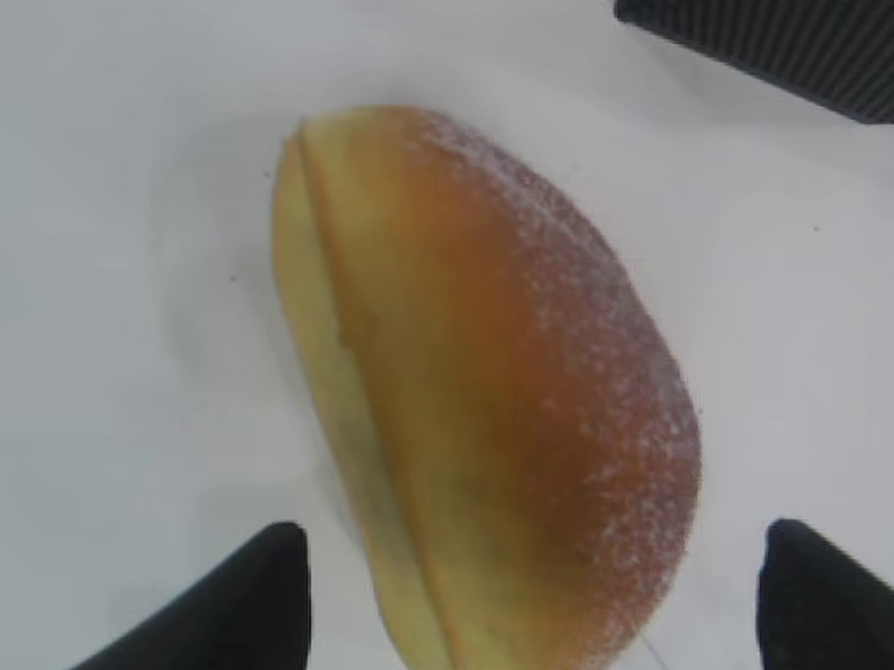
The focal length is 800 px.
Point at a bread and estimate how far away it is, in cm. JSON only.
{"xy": [500, 397], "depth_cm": 11.4}
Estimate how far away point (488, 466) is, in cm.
11.7
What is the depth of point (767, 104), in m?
0.185
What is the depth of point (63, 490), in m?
0.156
